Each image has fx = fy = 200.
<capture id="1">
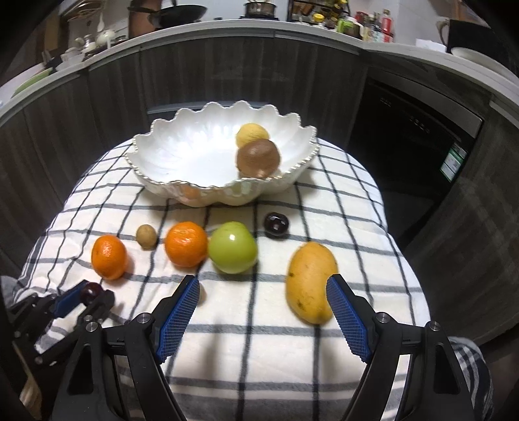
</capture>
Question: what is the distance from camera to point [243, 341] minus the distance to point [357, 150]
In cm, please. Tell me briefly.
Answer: About -62.4 cm.

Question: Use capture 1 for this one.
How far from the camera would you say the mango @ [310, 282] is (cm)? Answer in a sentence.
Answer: That's 15.9 cm.

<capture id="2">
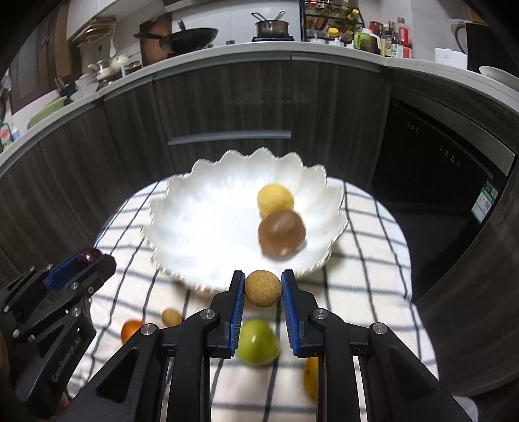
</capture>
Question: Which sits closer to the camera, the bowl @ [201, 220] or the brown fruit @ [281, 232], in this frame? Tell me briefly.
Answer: The brown fruit.

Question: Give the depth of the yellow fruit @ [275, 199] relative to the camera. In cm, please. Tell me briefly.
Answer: Roughly 28.4 cm.

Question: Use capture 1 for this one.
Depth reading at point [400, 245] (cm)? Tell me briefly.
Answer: Estimated at 49.8 cm.

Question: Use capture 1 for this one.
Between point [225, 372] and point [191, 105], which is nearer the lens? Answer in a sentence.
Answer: It looks like point [225, 372] is nearer.

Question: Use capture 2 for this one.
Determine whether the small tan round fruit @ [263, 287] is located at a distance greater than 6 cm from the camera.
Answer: yes

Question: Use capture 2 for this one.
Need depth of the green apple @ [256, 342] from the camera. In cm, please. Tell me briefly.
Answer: Depth: 16.0 cm.

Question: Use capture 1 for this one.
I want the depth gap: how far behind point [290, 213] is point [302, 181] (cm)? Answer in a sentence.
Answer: Point [302, 181] is 4.6 cm farther back.

